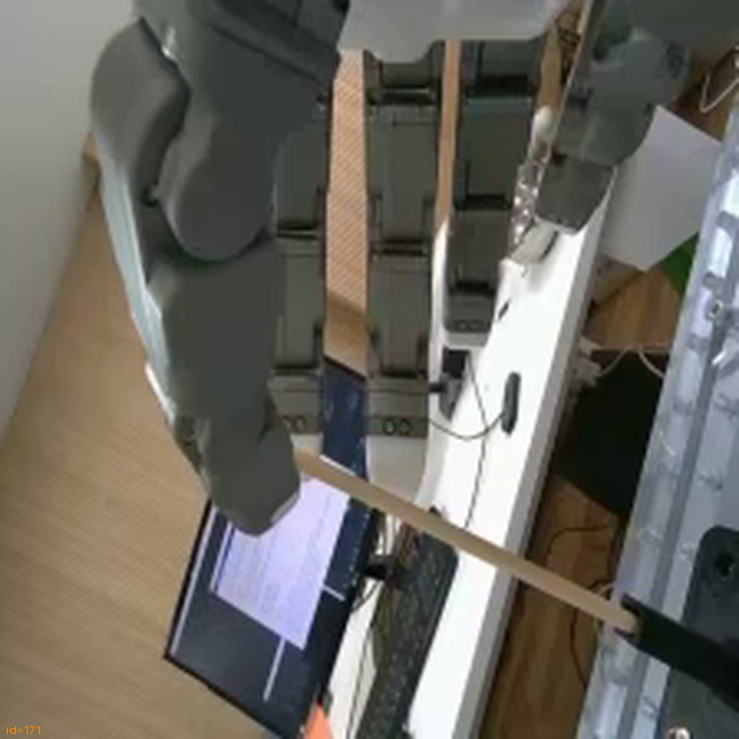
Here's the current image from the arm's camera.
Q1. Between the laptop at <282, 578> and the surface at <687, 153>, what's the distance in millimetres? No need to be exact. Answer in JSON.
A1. {"answer_mm": 827}

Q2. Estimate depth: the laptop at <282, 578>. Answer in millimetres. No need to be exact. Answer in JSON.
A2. {"answer_mm": 862}

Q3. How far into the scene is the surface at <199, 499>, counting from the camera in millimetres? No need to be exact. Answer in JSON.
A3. {"answer_mm": 2442}

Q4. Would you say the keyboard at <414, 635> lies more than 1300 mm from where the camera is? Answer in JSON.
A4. {"answer": false}

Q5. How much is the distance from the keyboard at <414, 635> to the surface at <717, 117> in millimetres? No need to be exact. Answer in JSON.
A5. {"answer_mm": 1728}

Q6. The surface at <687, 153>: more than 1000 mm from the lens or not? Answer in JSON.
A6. {"answer": false}

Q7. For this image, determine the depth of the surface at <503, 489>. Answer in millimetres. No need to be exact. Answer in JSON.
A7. {"answer_mm": 551}

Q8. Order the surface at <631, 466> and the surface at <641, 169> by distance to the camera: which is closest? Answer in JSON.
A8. {"answer": "surface at <641, 169>"}

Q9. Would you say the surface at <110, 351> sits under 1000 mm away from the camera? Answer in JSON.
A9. {"answer": false}

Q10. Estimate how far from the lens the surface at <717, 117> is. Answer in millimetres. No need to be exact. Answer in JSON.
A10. {"answer_mm": 1557}

